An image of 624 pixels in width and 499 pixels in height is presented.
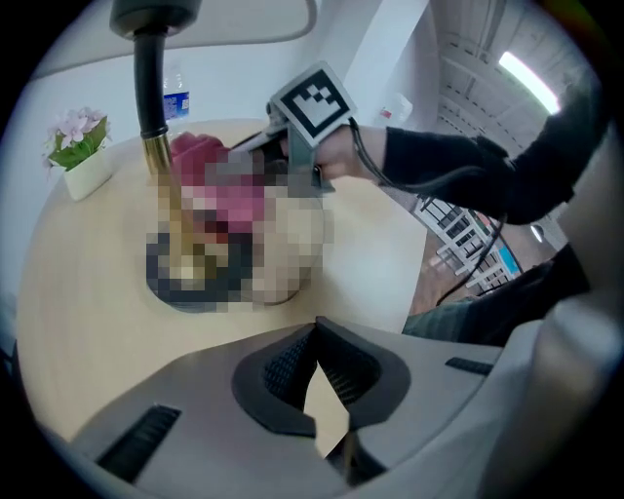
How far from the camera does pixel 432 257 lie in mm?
1952

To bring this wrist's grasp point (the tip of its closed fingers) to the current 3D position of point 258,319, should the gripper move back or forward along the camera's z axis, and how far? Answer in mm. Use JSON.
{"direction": "forward", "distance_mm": 38}

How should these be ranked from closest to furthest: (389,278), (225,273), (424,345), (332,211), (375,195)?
(424,345), (225,273), (389,278), (332,211), (375,195)

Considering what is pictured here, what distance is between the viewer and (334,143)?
15.4cm

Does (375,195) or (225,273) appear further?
(375,195)

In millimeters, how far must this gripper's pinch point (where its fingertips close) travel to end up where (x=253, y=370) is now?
70

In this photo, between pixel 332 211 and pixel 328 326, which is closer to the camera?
pixel 328 326

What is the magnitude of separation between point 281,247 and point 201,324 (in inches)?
5.56

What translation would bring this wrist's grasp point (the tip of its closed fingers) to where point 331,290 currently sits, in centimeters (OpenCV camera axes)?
(1.9, 0.8, 8.8)

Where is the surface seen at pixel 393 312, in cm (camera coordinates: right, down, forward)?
(13.1, 10.7, 20.8)

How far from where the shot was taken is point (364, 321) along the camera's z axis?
7.32 inches

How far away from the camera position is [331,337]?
0.086 meters

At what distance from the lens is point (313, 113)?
4.45 inches

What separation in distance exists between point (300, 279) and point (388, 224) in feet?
0.944

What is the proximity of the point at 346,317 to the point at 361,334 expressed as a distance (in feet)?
0.372

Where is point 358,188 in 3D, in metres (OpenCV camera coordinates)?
(0.141, -0.179, 0.424)

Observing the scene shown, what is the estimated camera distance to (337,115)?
11.9 cm

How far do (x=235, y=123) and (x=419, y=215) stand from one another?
130.71 inches

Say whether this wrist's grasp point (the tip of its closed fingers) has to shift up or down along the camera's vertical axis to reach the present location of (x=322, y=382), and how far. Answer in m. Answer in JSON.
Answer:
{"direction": "down", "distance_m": 0.095}

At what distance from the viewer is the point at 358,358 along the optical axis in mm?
63

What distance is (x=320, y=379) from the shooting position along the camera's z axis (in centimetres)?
12.8

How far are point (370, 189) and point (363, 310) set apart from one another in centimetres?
39.8

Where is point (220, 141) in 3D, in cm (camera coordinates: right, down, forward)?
(-11.9, -13.6, 14.8)

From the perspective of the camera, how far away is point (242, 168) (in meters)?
0.153

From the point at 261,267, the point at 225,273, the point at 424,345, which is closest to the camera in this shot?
the point at 424,345

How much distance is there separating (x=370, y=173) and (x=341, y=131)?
0.233 ft

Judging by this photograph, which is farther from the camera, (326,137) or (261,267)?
(261,267)
